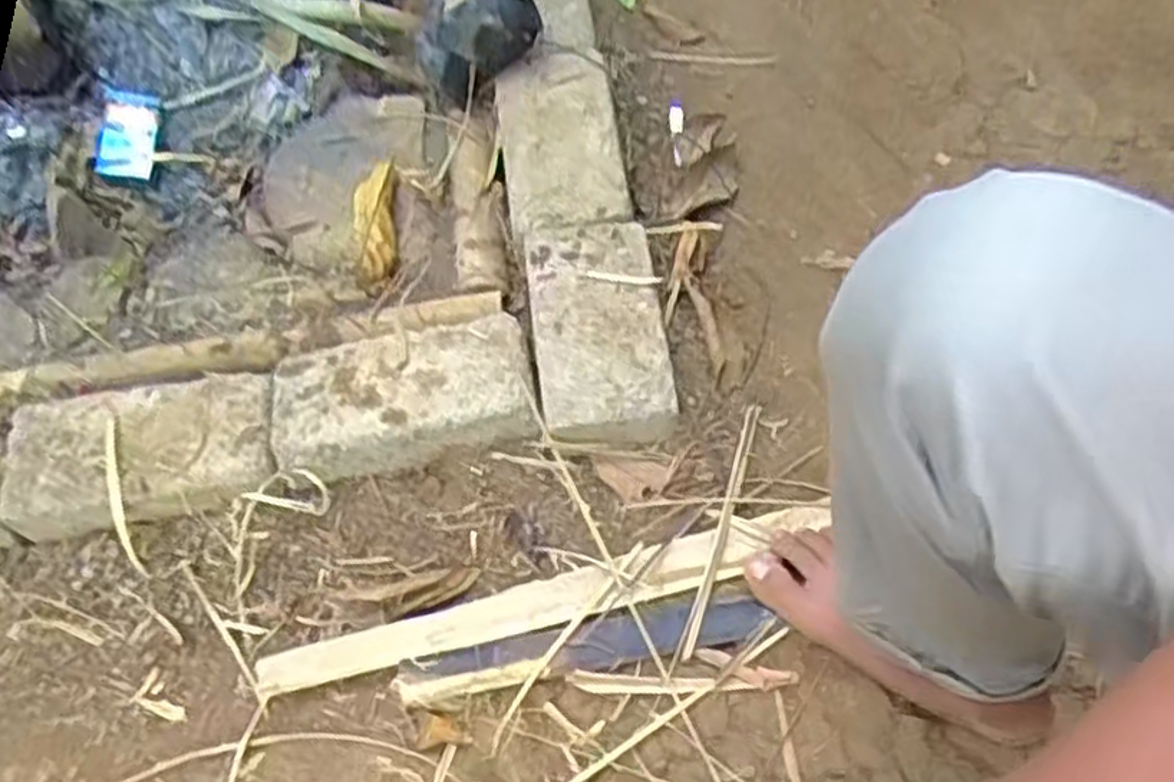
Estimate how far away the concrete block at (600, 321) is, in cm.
84.7
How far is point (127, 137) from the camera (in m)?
1.06
